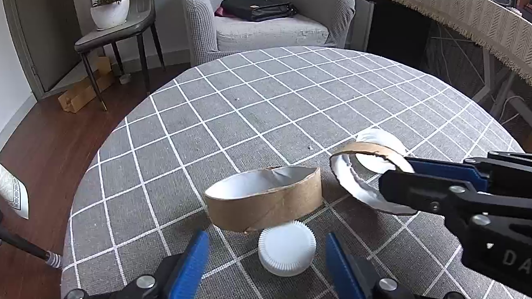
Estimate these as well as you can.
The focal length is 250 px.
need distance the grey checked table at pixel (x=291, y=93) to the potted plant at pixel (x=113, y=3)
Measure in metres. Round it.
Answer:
1.23
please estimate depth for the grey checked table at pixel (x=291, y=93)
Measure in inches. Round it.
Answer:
9
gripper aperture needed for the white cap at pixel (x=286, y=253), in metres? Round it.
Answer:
0.03
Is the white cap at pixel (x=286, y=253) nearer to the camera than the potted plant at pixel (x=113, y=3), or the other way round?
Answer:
white cap
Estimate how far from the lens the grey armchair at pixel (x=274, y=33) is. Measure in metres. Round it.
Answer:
0.88
